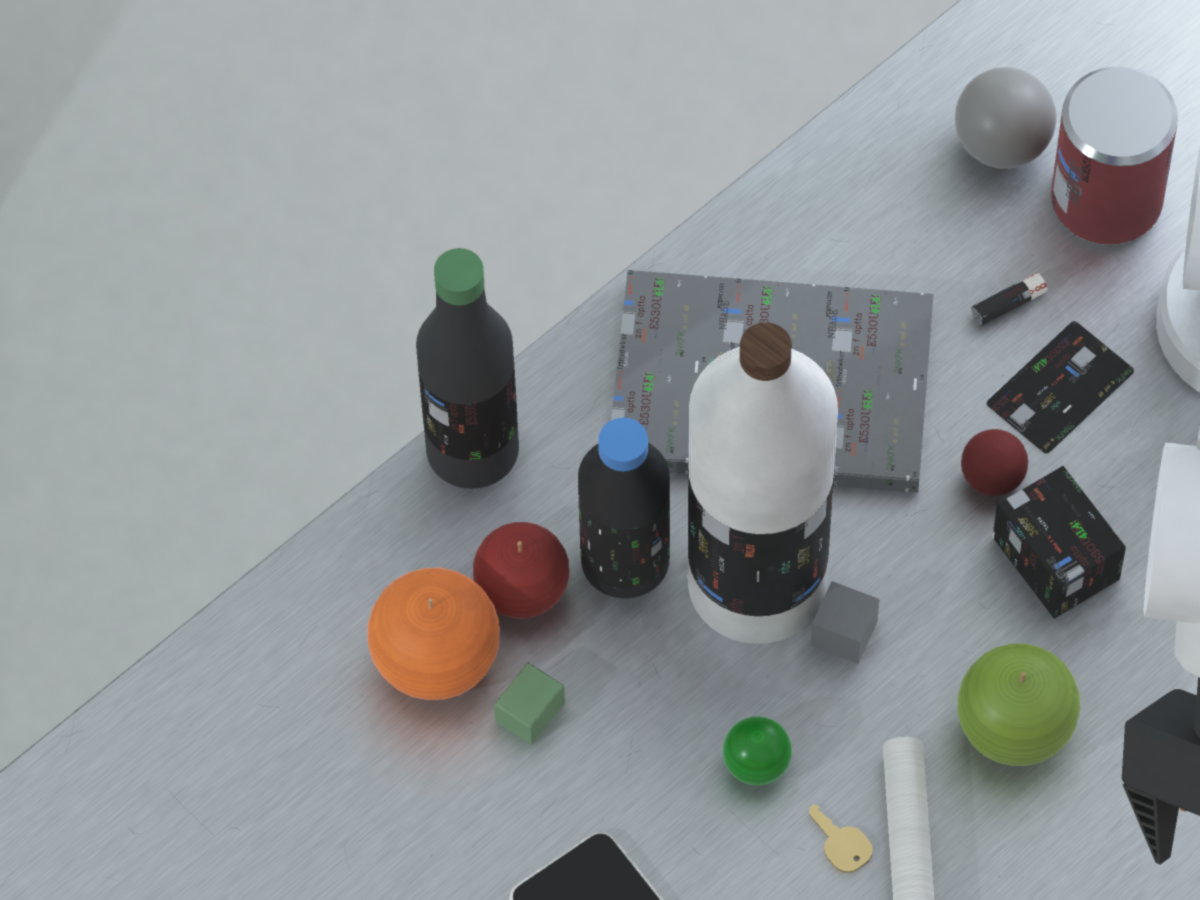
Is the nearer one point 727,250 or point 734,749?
point 734,749

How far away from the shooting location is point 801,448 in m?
2.851

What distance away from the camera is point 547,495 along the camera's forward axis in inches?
122.47

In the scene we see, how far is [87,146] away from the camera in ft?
14.208

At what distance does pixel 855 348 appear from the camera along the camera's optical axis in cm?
313.8

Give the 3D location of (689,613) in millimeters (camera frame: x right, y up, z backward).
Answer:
(56, -103, -3071)

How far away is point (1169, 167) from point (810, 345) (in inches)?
10.23

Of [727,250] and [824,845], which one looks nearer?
[824,845]

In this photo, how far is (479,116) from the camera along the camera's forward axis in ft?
14.238

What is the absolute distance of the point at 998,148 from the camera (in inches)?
124.91

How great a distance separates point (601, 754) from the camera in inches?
119.18

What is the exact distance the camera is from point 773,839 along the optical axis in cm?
299.9

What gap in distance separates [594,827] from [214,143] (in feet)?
4.787

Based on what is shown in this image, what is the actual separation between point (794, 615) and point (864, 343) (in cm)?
20.6

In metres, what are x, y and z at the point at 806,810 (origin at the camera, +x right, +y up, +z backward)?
(0.128, -0.223, -3.008)

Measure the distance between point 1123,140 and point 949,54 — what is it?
201 mm
